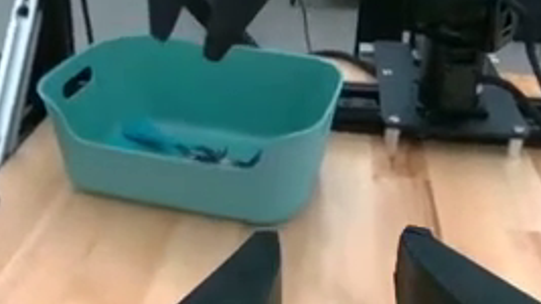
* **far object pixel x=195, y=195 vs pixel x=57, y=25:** pixel x=57, y=25
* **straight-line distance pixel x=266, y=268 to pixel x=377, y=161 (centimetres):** 46
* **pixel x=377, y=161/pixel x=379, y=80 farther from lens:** pixel x=379, y=80
